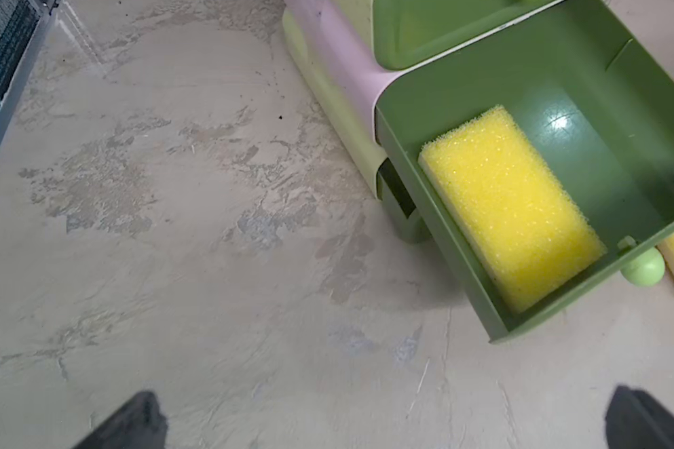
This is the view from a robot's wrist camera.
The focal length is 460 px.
Q: Depth reading at the rectangular sponge seen at 509,199? Answer in a sentence.
A: The distance between the lens and the rectangular sponge seen at 509,199 is 288 millimetres.
Q: Tell me the gap between the fingertips and the pulled-out dark green plastic drawer seen at 671,156. Answer in a sentence.
A: Measured from the fingertips, the pulled-out dark green plastic drawer seen at 671,156 is 306 millimetres away.
Q: Where does the rectangular sponge seen at 509,199 sit, left or right, with respect to the gripper? Answer in a sentence.
A: Relative to the end effector, the rectangular sponge seen at 509,199 falls on the right.
